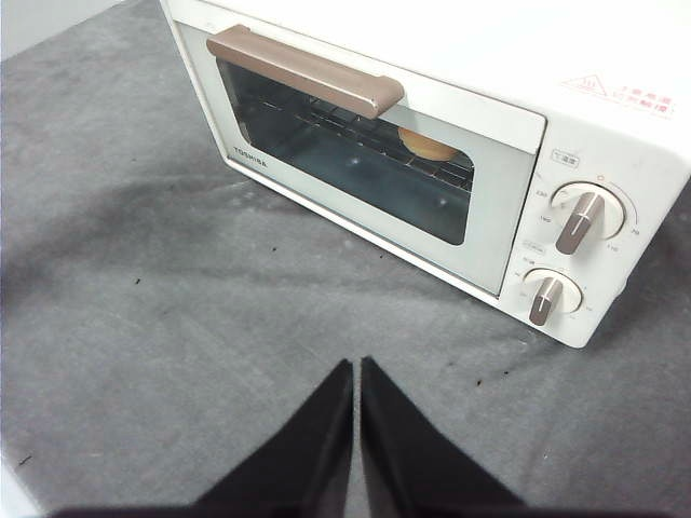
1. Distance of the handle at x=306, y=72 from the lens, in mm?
about 285 mm
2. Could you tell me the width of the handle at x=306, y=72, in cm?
about 2.5 cm
